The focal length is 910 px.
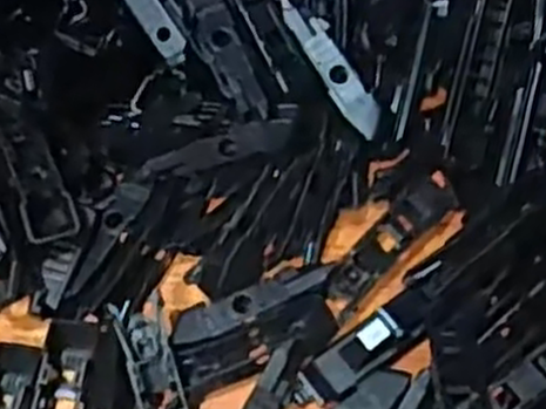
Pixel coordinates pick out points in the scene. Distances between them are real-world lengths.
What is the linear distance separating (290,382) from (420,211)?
90 millimetres

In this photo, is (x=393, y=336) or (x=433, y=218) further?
(x=433, y=218)

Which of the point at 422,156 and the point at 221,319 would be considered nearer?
the point at 221,319

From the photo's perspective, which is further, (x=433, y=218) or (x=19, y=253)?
(x=433, y=218)

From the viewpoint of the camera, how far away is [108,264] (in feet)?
1.15

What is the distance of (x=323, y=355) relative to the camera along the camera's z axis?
1.133 ft

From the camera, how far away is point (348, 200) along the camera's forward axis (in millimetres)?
361

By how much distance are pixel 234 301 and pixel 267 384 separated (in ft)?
0.11

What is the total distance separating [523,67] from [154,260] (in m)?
0.16

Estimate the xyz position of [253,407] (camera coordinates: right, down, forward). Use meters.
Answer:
(-0.007, 0.071, 0.326)

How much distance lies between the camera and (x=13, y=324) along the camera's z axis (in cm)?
35.6

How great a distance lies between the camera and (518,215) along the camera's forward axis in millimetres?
343

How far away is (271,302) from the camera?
34.4cm

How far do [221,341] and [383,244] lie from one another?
0.07 metres

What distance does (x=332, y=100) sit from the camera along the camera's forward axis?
0.36 m

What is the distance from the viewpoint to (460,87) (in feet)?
1.20

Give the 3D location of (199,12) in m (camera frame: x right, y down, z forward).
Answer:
(-0.029, -0.074, 0.349)

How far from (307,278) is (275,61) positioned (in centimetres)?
8.5

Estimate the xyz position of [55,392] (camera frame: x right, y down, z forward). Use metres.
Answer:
(-0.079, 0.068, 0.341)

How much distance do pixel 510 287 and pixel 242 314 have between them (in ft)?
0.33

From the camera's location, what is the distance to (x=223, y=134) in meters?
0.35
